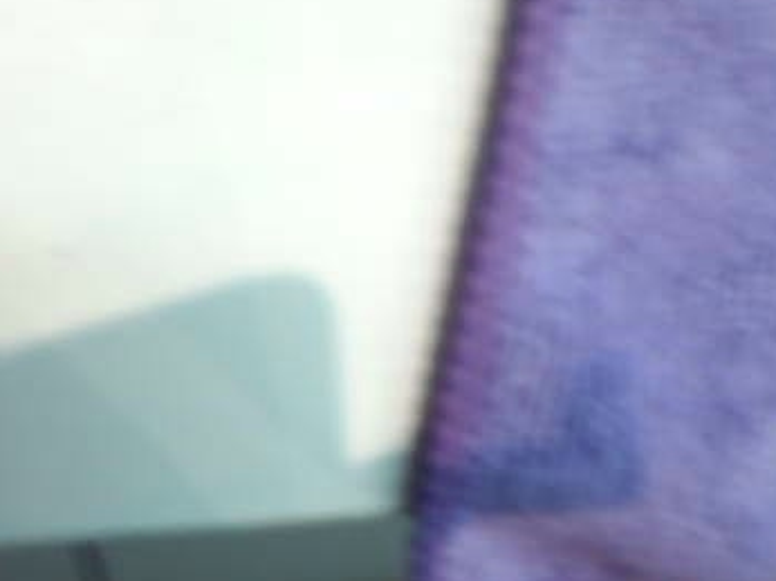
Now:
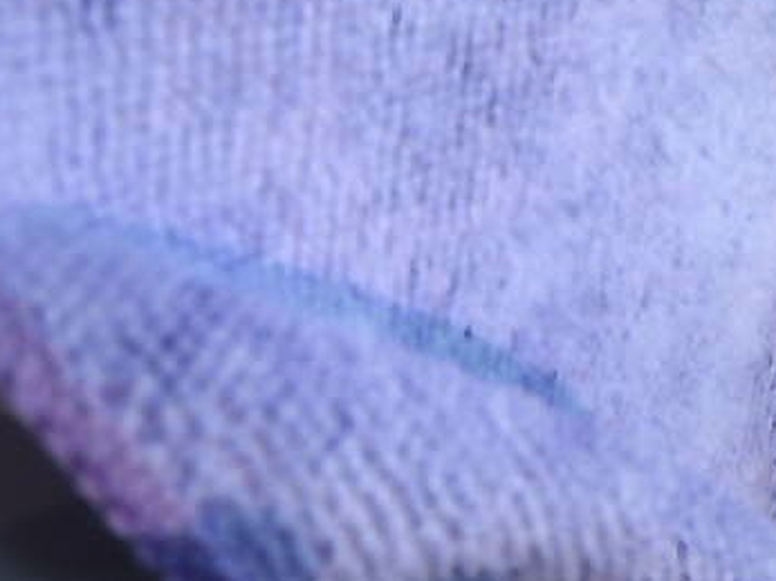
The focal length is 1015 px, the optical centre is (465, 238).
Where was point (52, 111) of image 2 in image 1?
out of view
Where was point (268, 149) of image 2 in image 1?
out of view
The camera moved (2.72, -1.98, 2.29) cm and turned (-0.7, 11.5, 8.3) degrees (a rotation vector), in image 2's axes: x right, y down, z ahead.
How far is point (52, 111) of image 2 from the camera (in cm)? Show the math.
Same point in image 1: out of view, so can't triangulate
Depth ≈ 7.2 cm
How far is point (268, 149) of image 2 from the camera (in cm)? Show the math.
Same point in image 1: out of view, so can't triangulate
Depth ≈ 8.5 cm
